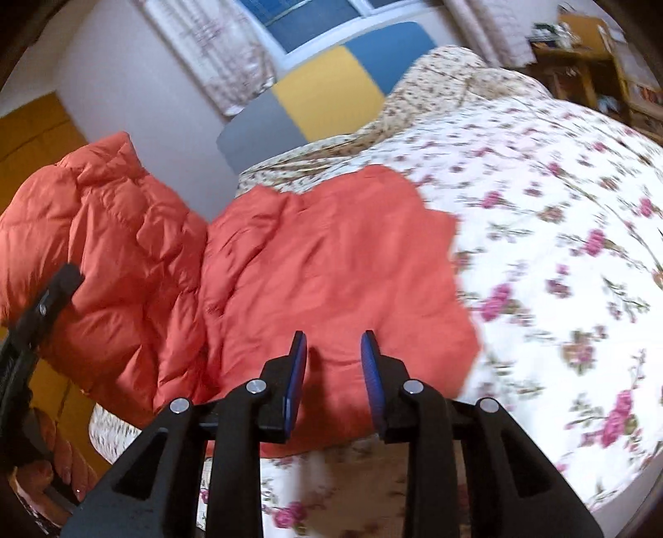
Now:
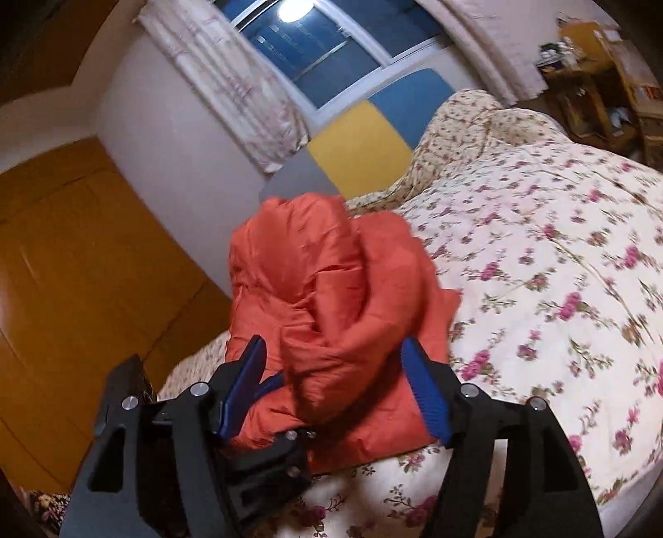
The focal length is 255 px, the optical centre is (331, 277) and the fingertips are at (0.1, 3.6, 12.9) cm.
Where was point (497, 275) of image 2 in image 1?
[501, 204]
